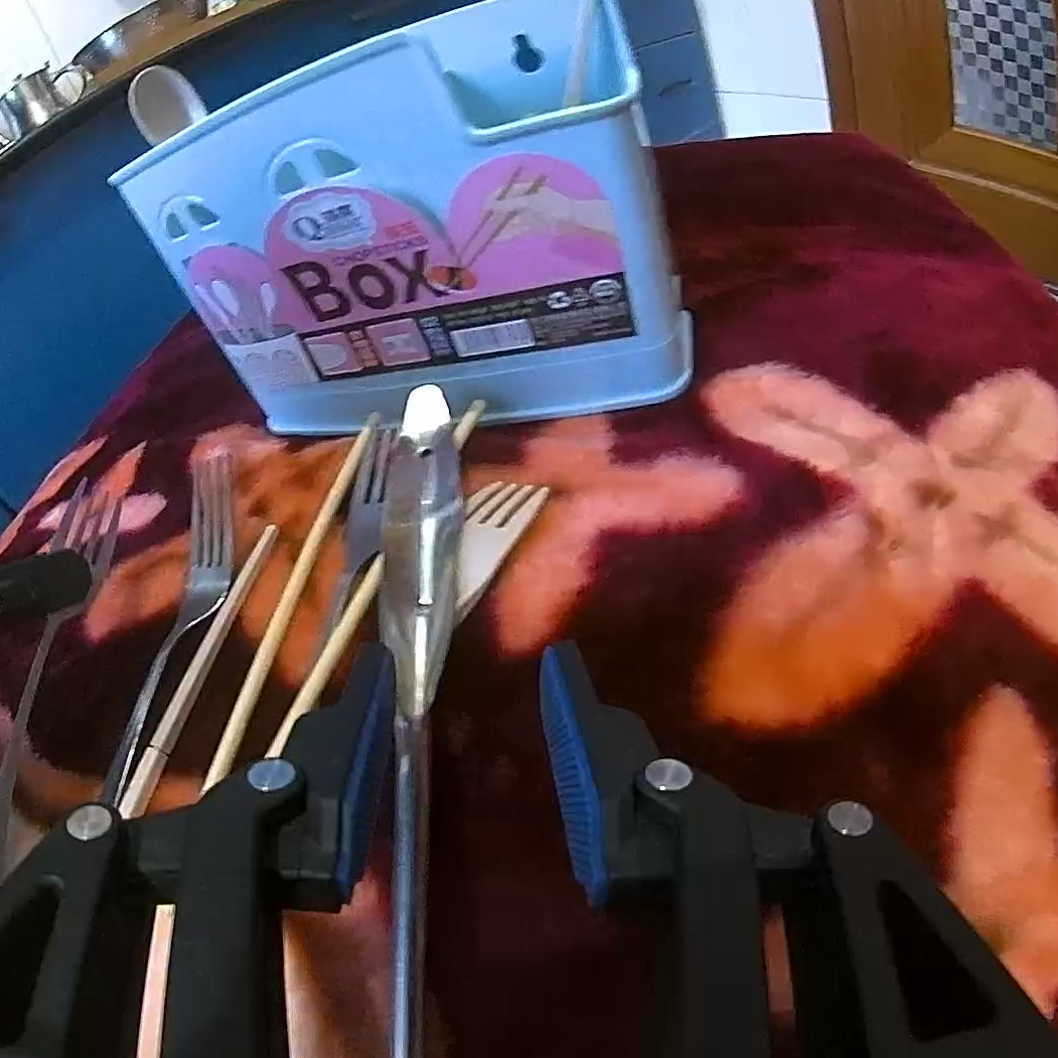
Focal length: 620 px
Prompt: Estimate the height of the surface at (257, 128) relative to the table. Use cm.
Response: 12.3

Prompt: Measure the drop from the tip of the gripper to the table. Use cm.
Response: 1.9

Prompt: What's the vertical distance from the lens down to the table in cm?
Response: 13.0

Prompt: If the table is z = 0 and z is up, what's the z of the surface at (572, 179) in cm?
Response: 7.8

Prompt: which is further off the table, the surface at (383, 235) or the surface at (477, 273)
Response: surface at (383, 235)

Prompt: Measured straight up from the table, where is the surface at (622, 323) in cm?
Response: 2.6

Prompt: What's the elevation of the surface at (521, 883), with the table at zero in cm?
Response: 0.0

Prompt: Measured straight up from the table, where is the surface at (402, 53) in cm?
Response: 12.8

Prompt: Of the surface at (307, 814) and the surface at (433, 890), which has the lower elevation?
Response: surface at (433, 890)

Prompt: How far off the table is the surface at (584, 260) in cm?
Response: 5.2

